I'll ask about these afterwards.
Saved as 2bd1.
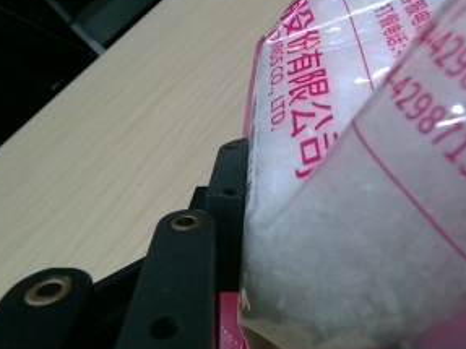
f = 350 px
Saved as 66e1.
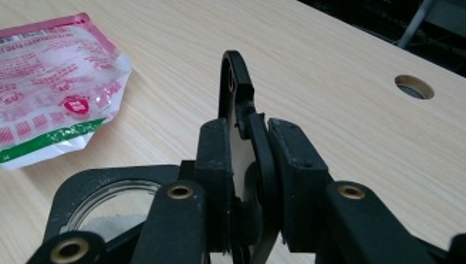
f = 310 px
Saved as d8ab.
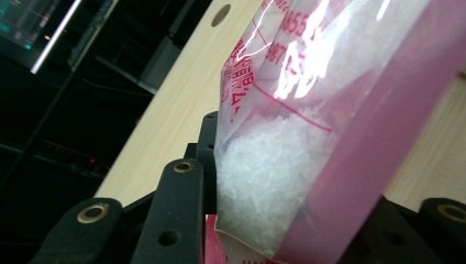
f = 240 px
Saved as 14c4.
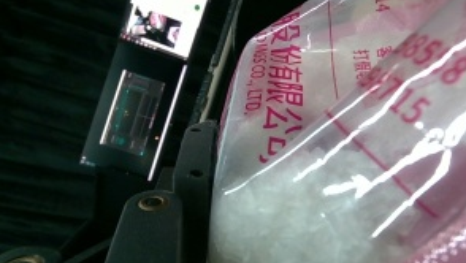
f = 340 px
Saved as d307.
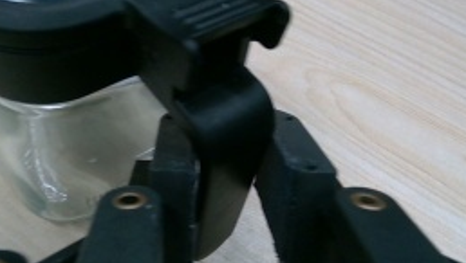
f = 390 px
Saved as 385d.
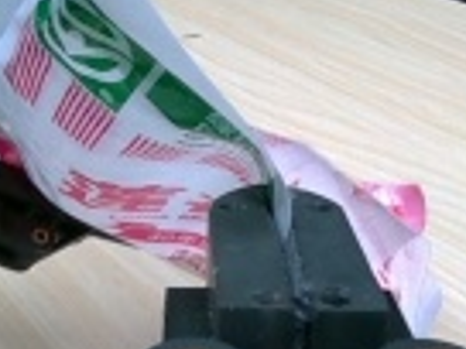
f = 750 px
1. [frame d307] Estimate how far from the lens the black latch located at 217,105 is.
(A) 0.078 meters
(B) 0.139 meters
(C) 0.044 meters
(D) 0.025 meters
A
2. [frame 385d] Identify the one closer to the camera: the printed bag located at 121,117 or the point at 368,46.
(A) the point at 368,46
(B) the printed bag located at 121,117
B
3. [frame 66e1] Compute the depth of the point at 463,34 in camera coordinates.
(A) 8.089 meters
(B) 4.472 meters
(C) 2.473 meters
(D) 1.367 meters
D
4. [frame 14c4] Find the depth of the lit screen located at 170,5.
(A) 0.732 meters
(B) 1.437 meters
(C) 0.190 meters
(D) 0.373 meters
B
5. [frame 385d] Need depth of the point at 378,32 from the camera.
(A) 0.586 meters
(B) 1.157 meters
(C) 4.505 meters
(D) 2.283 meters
A
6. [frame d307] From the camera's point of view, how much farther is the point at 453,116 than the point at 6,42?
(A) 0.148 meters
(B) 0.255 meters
A
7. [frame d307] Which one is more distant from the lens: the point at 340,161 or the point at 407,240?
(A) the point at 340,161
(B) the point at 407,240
A
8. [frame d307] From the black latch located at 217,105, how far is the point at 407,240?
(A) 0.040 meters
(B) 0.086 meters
A
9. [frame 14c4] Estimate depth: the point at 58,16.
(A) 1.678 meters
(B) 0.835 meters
A
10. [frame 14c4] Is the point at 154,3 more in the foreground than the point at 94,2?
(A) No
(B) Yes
B
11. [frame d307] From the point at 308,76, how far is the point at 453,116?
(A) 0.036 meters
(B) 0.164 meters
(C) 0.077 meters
C
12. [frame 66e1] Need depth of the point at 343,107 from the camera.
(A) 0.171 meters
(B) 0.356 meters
B
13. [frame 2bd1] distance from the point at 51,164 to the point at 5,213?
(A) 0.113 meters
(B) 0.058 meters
B
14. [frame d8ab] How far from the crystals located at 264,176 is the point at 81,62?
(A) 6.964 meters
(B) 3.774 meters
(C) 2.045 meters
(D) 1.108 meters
D
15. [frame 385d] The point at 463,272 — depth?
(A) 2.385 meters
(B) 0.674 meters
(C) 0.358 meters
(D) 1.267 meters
C
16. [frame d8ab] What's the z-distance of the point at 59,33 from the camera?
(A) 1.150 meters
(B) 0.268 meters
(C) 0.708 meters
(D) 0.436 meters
A
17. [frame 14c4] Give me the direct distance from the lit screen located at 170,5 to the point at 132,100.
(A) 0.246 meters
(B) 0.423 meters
B
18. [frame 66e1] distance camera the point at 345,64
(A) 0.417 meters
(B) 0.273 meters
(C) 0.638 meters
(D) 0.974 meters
A
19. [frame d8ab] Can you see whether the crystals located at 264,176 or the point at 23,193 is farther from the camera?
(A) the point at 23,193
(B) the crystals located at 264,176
A
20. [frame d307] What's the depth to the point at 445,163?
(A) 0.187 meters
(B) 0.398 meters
A
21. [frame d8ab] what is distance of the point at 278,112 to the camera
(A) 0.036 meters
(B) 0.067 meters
B
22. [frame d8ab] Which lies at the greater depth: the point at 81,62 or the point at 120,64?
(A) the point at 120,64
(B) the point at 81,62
A
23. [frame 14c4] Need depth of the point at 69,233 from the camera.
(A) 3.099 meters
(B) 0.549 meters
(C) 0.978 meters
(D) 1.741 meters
D
